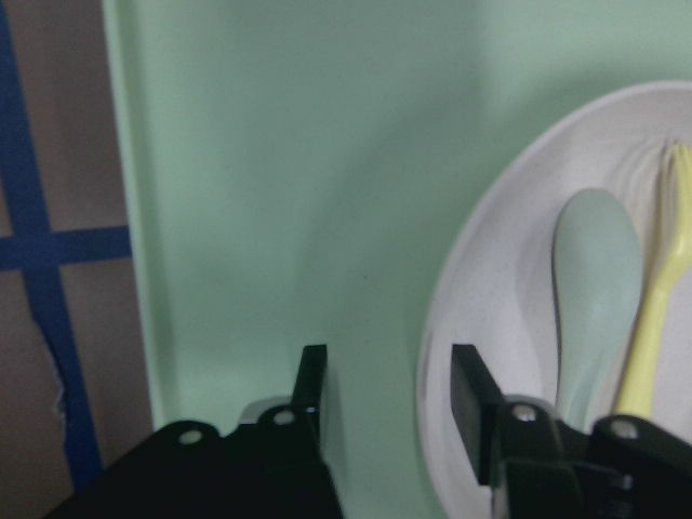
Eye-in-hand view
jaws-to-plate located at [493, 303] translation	3.8 cm right, then 1.6 cm up, then 3.0 cm forward.
